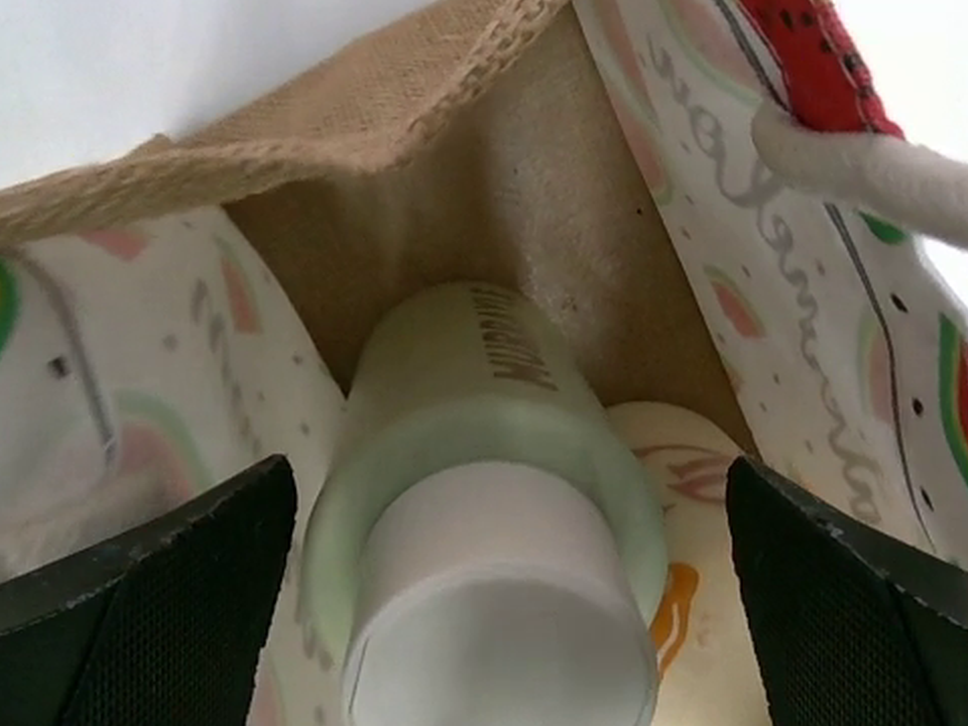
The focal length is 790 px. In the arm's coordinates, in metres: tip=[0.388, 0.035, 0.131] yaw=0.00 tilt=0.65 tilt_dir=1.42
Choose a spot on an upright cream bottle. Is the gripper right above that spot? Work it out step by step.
Upright cream bottle: at (487, 543)
Going straight down, the gripper lands at: (506, 464)
Offset right in the image ≈ -0.006 m
Offset up in the image ≈ 0.001 m
Image right, in the arm's axes = (cos(yaw), sin(yaw)) = (cos(0.00), sin(0.00)) = (1.000, 0.000)
Image up, in the arm's axes = (-sin(yaw), cos(yaw)) = (0.000, 1.000)
Move = offset right × image right + offset up × image up = -0.006 × (1.000, 0.000) + 0.001 × (0.000, 1.000) = (-0.006, 0.001) m
Target = tip + move = (0.388, 0.035) + (-0.006, 0.001) = (0.382, 0.036) m
Distance to move = √((-0.006)² + 0.001²) = 0.006 m
Lined up (within 0.02 m)? 0.006 < 0.02, so yes
